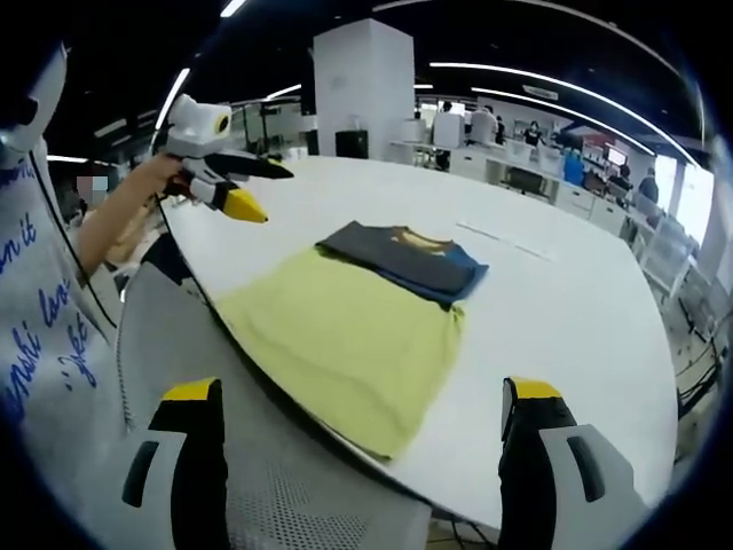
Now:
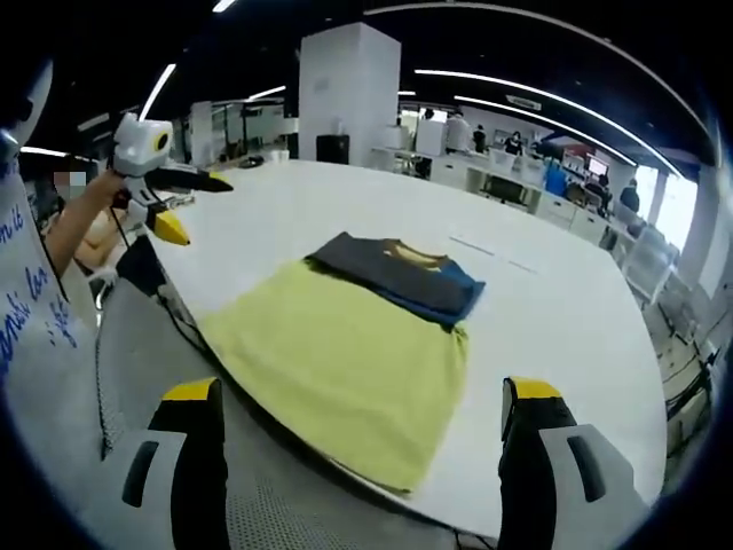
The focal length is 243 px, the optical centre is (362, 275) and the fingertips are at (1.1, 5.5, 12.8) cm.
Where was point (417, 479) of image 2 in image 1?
[399, 447]
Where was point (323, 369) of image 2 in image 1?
[323, 342]
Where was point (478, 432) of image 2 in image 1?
[467, 407]
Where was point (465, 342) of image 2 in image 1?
[461, 319]
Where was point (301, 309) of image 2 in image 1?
[309, 289]
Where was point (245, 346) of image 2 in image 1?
[255, 322]
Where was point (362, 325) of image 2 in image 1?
[363, 304]
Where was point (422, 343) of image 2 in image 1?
[418, 320]
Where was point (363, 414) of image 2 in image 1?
[355, 383]
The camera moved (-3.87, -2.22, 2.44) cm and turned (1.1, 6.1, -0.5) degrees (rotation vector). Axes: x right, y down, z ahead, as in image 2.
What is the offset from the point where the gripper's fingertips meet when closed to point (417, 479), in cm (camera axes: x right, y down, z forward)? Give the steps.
Same point in image 1: (399, 447)
Lens distortion: too large to triangulate
Depth ~ 17.1 cm
Right of the camera ~ 5.4 cm
Down from the camera ~ 20.0 cm
From the fingertips = (right, down, depth) - fingertips = (5.4, 20.0, 17.1) - (1.1, 5.5, 12.8) = (4.3, 14.5, 4.3) cm
Between the fingers? no
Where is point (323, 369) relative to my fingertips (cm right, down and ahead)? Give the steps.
Same point in image 1: (323, 342)
Lens distortion: small
Corrected for the turn = (323, 342) rotated by (-1.1, -6.1, 0.5) degrees = (295, 348)
Shift in x = 295 - 323 = -28 px
Pixels from centre = 295 - 362 = -67 px
Depth = (focal length * move right - pixels from centre * move ahead) / shift = (243 * (-3.87) - (-67) * 2.44) / (-28) = (-940.41 - (-163.48)) / (-28) = -776.93 / (-28) = 27.7 cm
Right of the camera ~ -4.7 cm
Down from the camera ~ 11.5 cm
From the fingertips = (right, down, depth) - fingertips = (-4.7, 11.5, 27.7) - (1.1, 5.5, 12.8) = (-5.8, 6.0, 14.9) cm
Between the fingers? no
